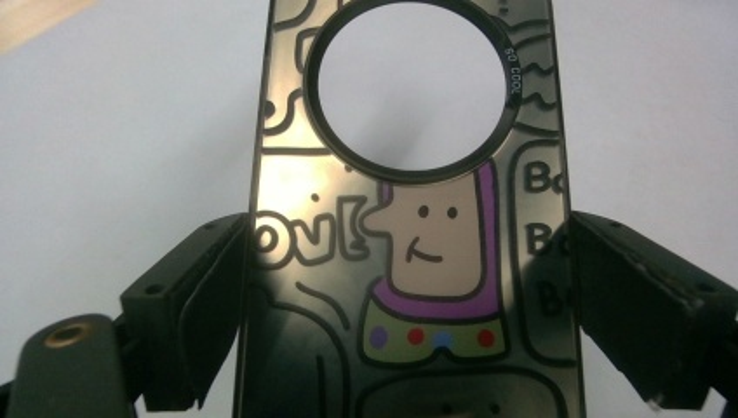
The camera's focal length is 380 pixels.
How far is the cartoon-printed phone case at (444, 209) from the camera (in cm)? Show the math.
True size ≈ 6.9 cm
Edge pixels: (251, 209), (566, 209)
Size in the image = 566 - 251 = 315 px
Depth = focal length * true size / size in the image = 380 * 6.9 / 315 = 8.3 cm
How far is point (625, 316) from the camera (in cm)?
6.8
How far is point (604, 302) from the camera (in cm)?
7.4
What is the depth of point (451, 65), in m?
0.202
